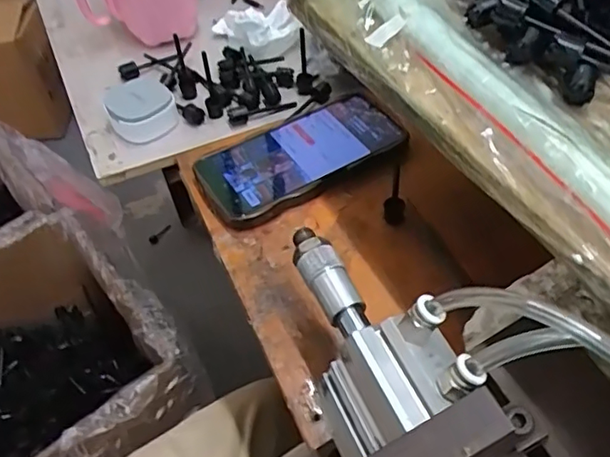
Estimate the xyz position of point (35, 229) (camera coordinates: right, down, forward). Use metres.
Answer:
(-0.364, 0.001, 0.775)

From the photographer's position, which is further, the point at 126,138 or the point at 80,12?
the point at 80,12

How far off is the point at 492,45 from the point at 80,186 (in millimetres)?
919

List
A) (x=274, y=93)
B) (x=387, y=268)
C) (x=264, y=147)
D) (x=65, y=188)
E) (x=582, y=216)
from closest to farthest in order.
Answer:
(x=582, y=216), (x=387, y=268), (x=264, y=147), (x=274, y=93), (x=65, y=188)

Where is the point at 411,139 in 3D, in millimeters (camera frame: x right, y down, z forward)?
(86, -72, 448)

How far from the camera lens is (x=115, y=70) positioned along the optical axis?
0.550 meters

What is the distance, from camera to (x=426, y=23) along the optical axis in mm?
314

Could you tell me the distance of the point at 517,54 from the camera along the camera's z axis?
28.6cm

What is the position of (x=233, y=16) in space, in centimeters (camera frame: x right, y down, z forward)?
(-7.1, -21.1, 56.3)

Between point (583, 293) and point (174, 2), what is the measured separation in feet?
1.622

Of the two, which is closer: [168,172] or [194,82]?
[194,82]

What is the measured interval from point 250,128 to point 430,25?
0.715 ft

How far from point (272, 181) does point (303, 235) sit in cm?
12.1

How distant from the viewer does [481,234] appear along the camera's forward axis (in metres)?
0.435

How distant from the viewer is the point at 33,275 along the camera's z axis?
2.657 ft

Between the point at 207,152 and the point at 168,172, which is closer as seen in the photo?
the point at 207,152

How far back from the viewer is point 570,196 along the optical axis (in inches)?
9.08

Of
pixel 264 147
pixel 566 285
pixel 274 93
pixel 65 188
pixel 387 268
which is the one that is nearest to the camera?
pixel 566 285

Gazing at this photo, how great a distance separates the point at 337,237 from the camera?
41.5cm

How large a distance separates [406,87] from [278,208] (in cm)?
15.3

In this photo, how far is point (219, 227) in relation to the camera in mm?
418

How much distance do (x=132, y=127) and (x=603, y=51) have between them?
0.353 m

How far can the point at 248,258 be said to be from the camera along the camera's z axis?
405 millimetres
